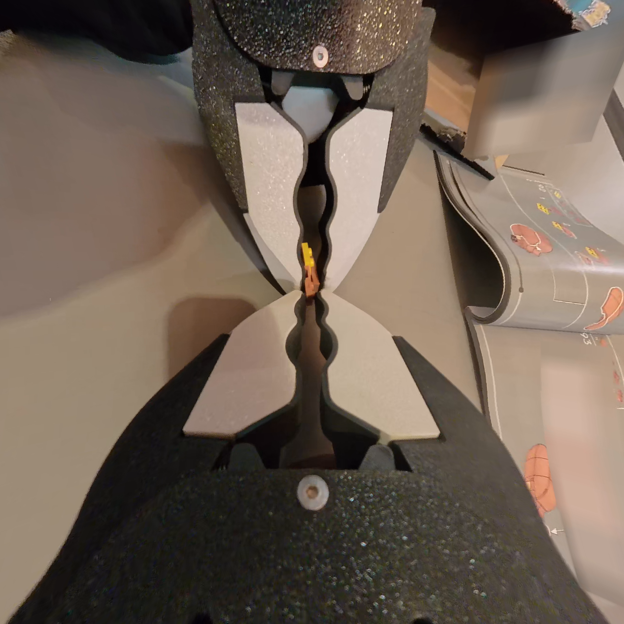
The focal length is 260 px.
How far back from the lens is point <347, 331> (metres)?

0.098 metres.

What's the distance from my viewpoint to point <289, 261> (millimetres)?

132 millimetres.

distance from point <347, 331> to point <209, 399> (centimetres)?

5.2 centimetres.

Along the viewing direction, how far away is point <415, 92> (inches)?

4.3 inches.

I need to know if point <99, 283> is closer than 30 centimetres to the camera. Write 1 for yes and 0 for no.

1

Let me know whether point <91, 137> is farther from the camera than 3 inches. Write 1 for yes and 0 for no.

1

